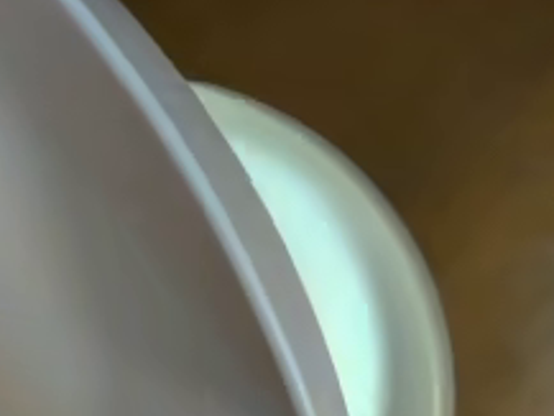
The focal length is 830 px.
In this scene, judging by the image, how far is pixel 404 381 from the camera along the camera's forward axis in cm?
26.0

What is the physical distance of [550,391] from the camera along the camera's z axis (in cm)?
25.6

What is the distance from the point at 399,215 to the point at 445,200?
0.051ft

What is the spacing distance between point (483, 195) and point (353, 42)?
65 millimetres

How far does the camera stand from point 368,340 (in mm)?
261

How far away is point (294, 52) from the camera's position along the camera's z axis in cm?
27.2

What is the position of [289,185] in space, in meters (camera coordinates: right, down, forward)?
(0.005, -0.007, 0.266)

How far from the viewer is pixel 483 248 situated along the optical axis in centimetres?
26.2

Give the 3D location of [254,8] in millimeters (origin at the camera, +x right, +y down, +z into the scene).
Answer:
(-6, -64, 274)

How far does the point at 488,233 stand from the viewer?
0.860 feet

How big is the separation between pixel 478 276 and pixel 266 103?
8.8cm

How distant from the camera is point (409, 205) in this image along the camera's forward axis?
0.870 feet

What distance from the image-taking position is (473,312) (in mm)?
260

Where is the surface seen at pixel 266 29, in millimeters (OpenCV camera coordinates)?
(-2, -57, 273)

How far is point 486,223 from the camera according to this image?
26.3 centimetres
